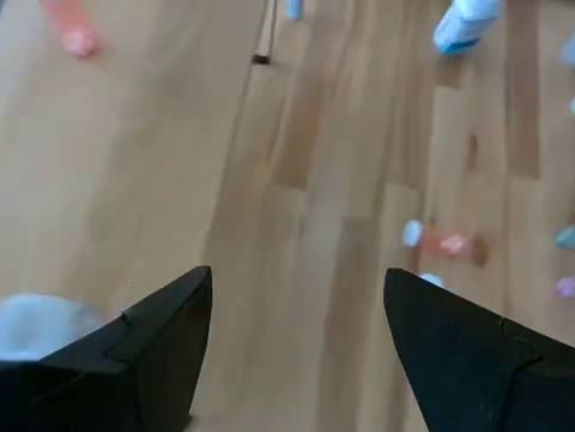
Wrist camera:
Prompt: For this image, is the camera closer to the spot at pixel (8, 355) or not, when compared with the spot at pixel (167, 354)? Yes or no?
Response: no

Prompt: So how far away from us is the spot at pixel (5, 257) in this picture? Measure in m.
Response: 0.231

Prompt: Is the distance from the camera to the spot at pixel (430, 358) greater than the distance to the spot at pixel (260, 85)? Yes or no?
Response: no

